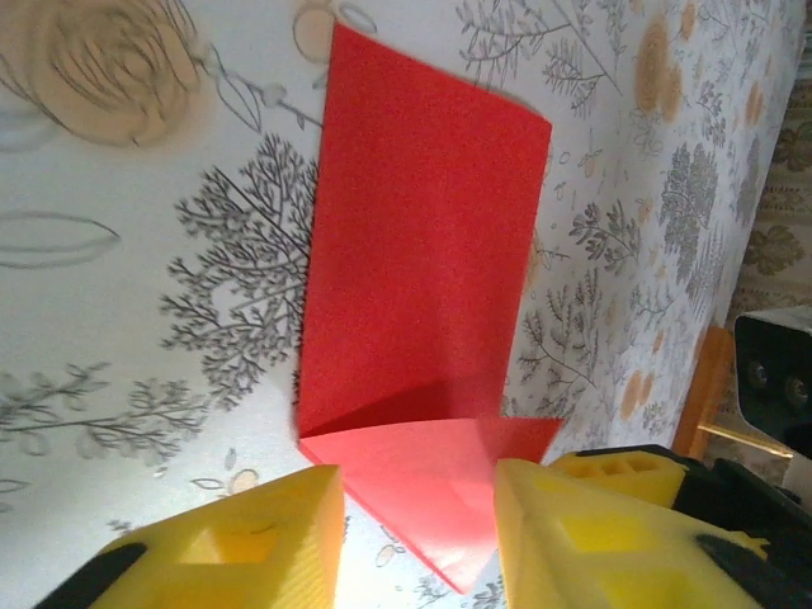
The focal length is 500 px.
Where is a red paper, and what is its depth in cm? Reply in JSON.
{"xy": [433, 165], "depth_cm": 13.9}
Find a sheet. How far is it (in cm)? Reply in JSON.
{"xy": [156, 159], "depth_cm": 8.6}
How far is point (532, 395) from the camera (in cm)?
22.8
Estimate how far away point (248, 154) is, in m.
0.10
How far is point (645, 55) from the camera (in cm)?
23.9
